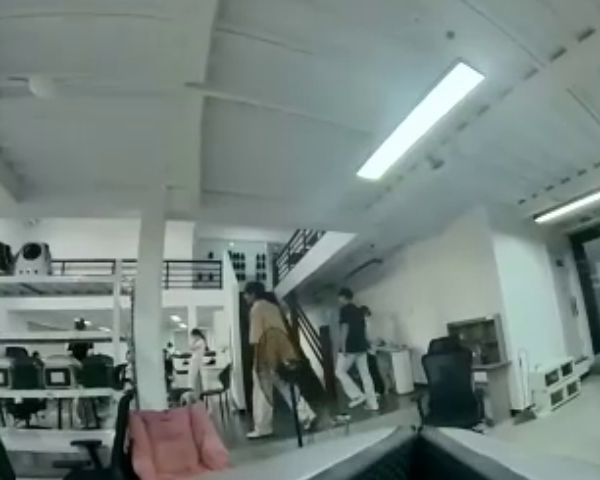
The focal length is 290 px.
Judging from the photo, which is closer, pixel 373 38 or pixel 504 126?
pixel 373 38

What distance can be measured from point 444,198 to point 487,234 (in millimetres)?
735

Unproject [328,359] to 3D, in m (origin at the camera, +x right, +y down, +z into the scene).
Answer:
(0.400, 2.018, 4.845)

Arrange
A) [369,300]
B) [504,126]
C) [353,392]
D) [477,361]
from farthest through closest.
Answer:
[369,300] → [353,392] → [477,361] → [504,126]

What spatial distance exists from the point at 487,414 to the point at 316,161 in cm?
333.1

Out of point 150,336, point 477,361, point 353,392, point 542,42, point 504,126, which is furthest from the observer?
point 353,392

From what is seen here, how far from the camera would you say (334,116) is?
2.251 metres

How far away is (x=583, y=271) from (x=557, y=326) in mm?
1459

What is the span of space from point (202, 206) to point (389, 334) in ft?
11.502

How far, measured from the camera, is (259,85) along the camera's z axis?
6.573 feet

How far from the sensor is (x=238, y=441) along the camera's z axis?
115.61 inches

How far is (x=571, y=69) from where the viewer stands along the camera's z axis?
4.355 ft

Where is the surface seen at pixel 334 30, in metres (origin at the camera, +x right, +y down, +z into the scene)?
(0.115, -1.205, 1.581)

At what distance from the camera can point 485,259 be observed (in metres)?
3.215

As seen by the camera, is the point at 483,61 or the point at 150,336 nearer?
the point at 483,61

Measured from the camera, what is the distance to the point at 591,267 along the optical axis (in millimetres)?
3386

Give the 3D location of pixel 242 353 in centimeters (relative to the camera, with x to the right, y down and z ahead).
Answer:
(-97.3, 174.0, 466.0)

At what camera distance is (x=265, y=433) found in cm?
307.2

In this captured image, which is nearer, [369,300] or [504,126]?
[504,126]

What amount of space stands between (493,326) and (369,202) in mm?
2199

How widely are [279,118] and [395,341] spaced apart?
12.793 feet

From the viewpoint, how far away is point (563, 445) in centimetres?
145.5

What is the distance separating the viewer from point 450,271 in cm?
371.3
